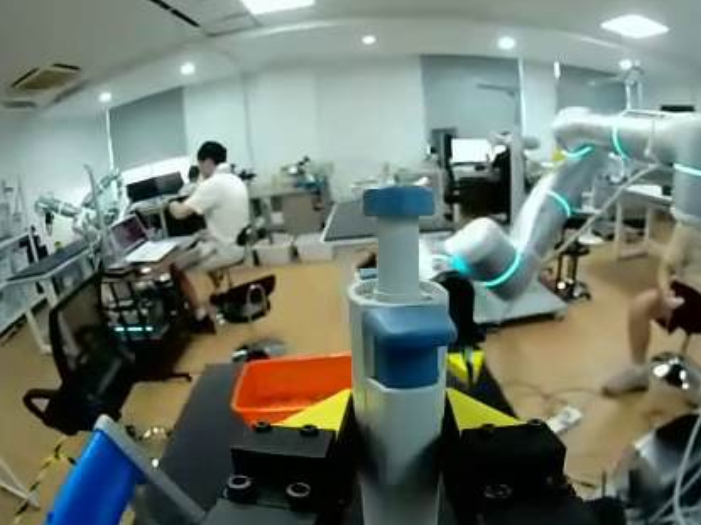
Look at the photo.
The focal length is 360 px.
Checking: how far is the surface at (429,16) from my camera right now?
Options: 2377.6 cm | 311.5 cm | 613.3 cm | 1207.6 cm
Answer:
311.5 cm
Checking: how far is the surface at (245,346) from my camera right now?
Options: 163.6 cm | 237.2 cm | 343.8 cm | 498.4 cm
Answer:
237.2 cm
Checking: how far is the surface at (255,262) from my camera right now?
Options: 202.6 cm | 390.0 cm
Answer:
390.0 cm
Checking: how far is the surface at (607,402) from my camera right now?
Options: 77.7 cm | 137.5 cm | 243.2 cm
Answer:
137.5 cm
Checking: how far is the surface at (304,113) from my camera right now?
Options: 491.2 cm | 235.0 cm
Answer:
491.2 cm
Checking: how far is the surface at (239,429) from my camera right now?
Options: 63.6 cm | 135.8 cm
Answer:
63.6 cm
